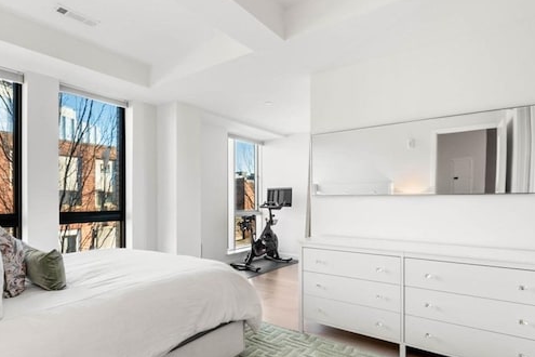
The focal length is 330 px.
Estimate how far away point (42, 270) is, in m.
1.68
